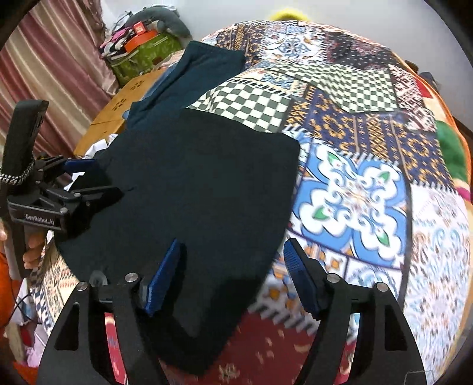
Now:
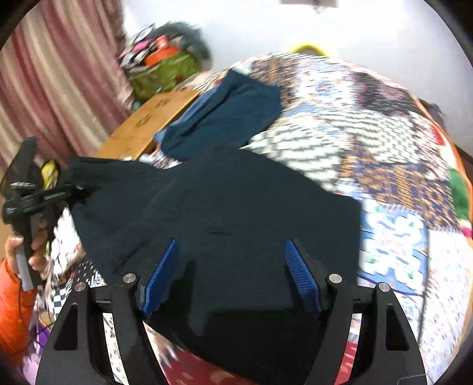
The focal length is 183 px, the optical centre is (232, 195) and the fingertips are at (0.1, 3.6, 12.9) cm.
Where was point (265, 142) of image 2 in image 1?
[208, 99]
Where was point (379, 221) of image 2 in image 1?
[335, 169]
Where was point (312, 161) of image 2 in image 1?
[254, 110]
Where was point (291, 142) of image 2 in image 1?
[230, 94]
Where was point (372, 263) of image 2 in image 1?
[323, 219]
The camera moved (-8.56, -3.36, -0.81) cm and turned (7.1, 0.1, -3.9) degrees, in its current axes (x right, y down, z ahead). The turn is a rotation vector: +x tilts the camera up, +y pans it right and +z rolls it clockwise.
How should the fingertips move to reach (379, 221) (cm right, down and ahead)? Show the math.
In image 1: (335, 169)
Lens distortion: too large to triangulate
Depth by eye ~ 18.7 cm
Right of the camera ~ 20.1 cm
Down from the camera ~ 3.5 cm
Offset = (right, down, depth) - fingertips = (20.1, 3.5, 18.7) - (0.1, 3.6, 12.9) = (20.0, -0.1, 5.8) cm
Would the fingertips close on that exact spot? no
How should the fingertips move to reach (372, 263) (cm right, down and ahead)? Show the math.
In image 1: (323, 219)
Lens distortion: too large to triangulate
Depth by eye ~ 15.5 cm
Right of the camera ~ 16.4 cm
Down from the camera ~ 7.8 cm
Offset = (right, down, depth) - fingertips = (16.4, 7.8, 15.5) - (0.1, 3.6, 12.9) = (16.3, 4.2, 2.6) cm
Would the fingertips close on that exact spot? no
